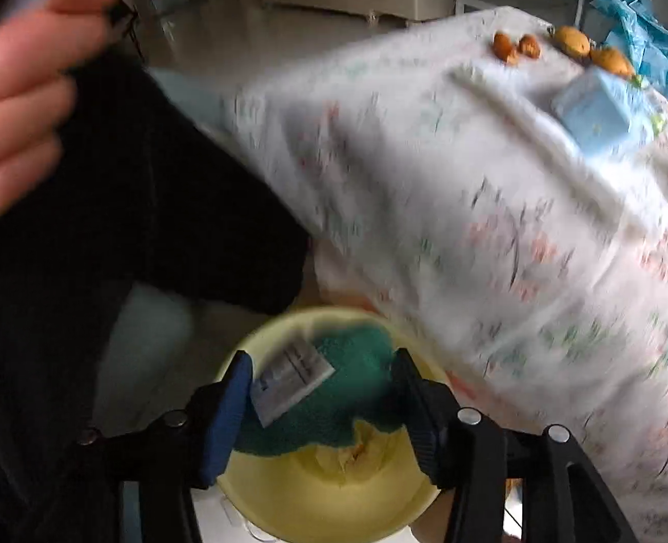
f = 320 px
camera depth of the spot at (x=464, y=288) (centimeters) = 14.7
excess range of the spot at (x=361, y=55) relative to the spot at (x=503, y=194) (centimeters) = 7.6
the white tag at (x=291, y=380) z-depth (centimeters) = 10.7
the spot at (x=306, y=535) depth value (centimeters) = 19.6
